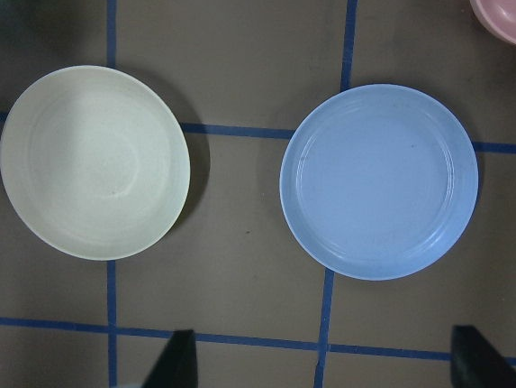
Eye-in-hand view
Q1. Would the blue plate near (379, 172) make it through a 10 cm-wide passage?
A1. no

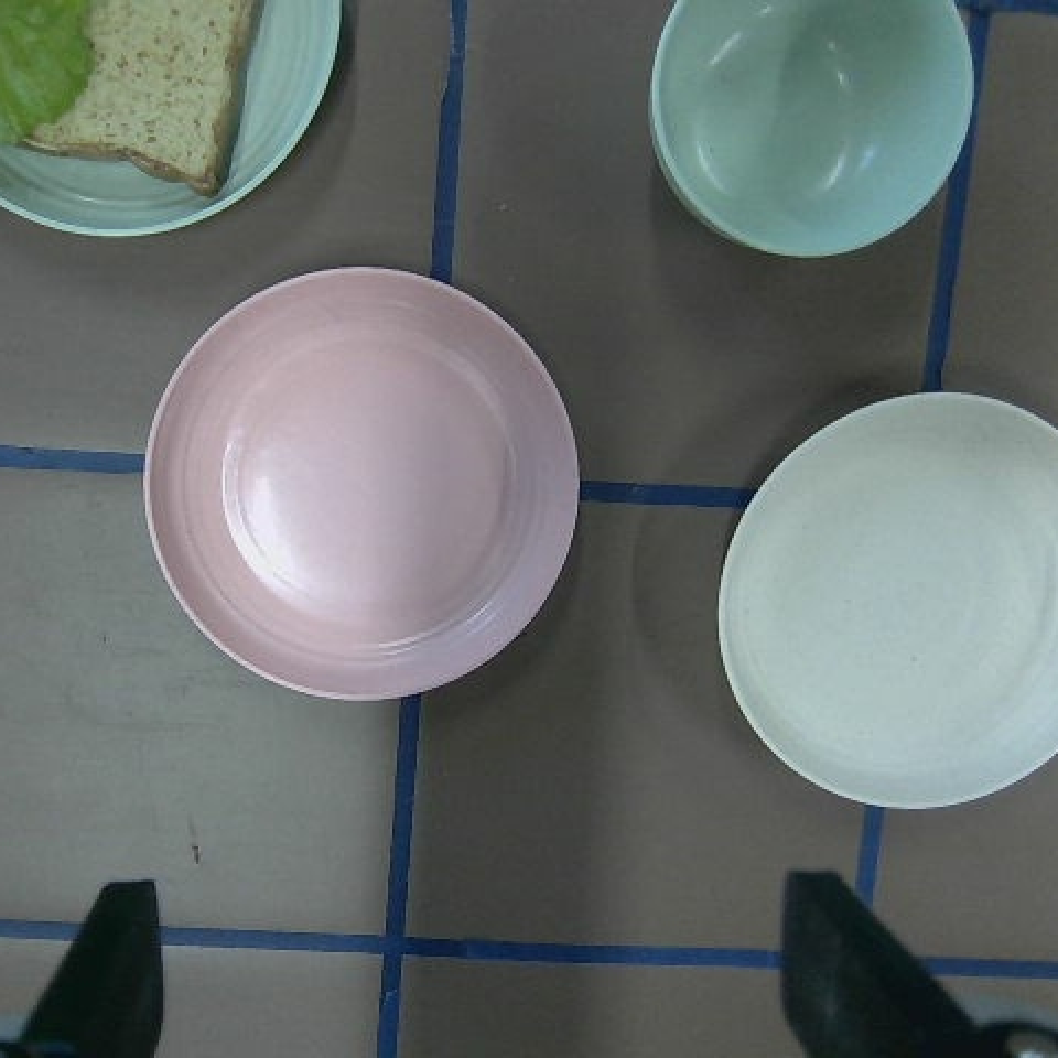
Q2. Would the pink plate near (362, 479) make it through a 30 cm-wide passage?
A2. yes

